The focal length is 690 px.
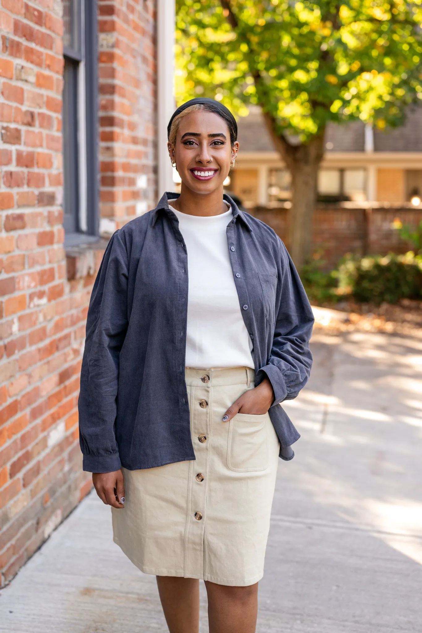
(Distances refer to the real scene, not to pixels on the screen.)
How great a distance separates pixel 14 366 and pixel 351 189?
72.3 ft

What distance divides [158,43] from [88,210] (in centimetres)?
154

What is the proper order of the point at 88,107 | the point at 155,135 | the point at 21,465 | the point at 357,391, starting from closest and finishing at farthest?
the point at 21,465, the point at 88,107, the point at 155,135, the point at 357,391

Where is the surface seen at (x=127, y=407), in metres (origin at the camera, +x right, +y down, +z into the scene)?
(-0.26, 0.28, 2.14)

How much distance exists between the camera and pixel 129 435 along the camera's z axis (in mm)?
2143

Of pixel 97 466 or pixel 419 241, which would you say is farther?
pixel 419 241

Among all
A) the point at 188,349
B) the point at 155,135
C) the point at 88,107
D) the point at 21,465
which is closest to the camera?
the point at 188,349

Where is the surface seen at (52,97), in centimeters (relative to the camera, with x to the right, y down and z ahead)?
(-75, -103, 326)

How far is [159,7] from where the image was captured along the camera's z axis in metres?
4.90

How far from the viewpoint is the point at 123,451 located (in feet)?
7.06

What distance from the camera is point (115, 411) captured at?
6.97ft

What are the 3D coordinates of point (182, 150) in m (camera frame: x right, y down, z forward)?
(-0.09, -0.51, 2.12)

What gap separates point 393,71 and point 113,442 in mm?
10490

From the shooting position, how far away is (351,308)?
11039 millimetres

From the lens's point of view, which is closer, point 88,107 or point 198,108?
point 198,108

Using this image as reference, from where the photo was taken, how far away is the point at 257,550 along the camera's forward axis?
7.14ft

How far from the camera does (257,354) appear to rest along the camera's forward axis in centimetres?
215

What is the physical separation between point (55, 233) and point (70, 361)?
715mm

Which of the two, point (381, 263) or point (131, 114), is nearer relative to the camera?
point (131, 114)

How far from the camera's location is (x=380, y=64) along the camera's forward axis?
10539 millimetres

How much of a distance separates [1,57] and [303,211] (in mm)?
10486

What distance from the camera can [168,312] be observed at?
205 centimetres

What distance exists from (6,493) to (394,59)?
10.3 m
